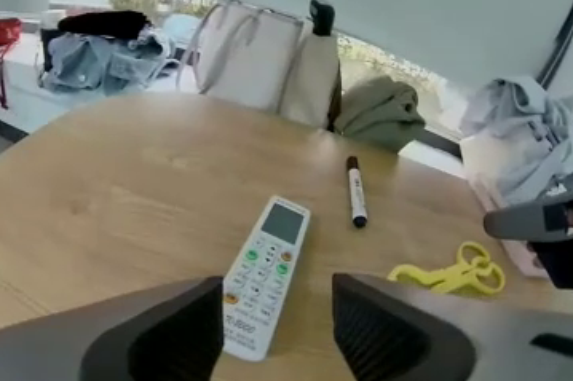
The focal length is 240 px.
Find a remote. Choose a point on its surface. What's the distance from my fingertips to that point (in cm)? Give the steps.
Where the fingertips would meet: at (294, 270), depth ≈ 11.0 cm
Remote: at (264, 278), depth ≈ 16.4 cm
Ahead = object depth - fingertip depth = 16.4 - 11.0 = 5.4 cm
Right of the fingertips ≈ -1.8 cm
Down from the fingertips ≈ 3.3 cm
Distance = √(ahead² + right² + down²) = √(5.4² + (-1.8)² + 3.3²) = 6.6 cm
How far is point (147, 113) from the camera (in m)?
0.345
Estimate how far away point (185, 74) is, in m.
0.601
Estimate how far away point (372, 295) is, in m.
0.071
